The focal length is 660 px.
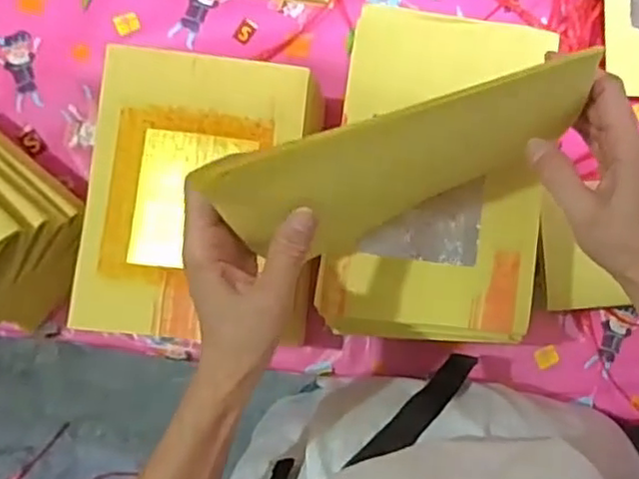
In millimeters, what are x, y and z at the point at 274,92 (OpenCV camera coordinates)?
(-30, -117, 560)

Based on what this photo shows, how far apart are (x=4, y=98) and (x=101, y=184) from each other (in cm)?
18.4

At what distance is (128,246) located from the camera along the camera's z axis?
1.876 feet

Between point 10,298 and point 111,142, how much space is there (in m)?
0.154

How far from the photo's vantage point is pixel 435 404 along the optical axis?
467mm

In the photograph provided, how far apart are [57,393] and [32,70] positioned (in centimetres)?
92.4

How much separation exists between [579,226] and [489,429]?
16.6cm

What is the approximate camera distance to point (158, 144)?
57.6 cm

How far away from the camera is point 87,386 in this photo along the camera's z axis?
147.0 cm

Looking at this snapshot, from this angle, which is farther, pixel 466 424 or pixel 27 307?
pixel 27 307

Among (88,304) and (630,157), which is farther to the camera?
(88,304)

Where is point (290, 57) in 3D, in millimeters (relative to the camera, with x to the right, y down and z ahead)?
(-21, -171, 657)

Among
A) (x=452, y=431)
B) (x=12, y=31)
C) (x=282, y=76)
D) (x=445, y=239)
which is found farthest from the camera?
(x=12, y=31)

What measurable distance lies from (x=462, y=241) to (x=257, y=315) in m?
0.174

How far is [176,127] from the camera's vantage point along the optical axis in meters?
0.578

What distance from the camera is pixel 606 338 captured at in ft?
1.879

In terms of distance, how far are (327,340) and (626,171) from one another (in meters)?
0.345

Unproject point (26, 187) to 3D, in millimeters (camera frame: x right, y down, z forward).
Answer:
(-225, -40, 603)

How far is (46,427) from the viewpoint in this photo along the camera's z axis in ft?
4.788

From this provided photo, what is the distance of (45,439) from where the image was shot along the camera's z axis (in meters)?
1.455

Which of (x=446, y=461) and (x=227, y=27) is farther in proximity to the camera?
(x=227, y=27)

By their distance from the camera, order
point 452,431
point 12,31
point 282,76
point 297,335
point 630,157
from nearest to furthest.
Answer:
1. point 630,157
2. point 452,431
3. point 282,76
4. point 297,335
5. point 12,31

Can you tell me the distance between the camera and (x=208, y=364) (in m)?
0.406
